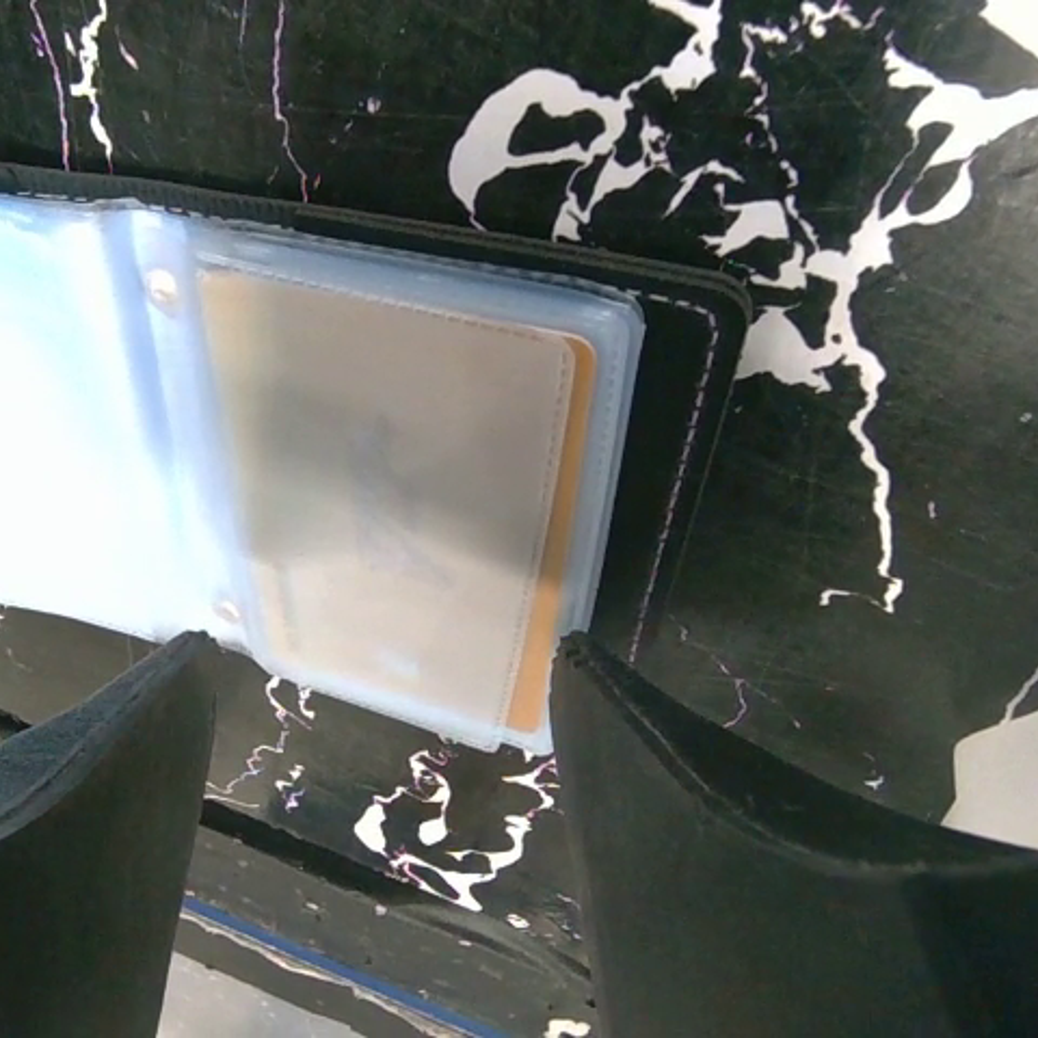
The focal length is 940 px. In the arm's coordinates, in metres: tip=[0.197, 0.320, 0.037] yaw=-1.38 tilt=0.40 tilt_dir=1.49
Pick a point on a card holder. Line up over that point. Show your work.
Card holder: at (238, 431)
Where the gripper would land: (406, 596)
Gap right in the image ≈ -0.028 m
Gap up in the image ≈ 0.027 m
Image right, in the arm's axes = (cos(yaw), sin(yaw)) = (cos(-1.38), sin(-1.38)) = (0.190, -0.982)
Image up, in the arm's axes = (-sin(yaw), cos(yaw)) = (0.982, 0.190)
Move = gap right × image right + gap up × image up = -0.028 × (0.190, -0.982) + 0.027 × (0.982, 0.190) = (0.021, 0.033) m
Target = tip + move = (0.197, 0.320) + (0.021, 0.033) = (0.218, 0.353) m
Distance to move = √(0.021² + 0.033²) = 0.039 m
Lined up to begin with (within 0.02 m)? 0.039 ≥ 0.02, so no
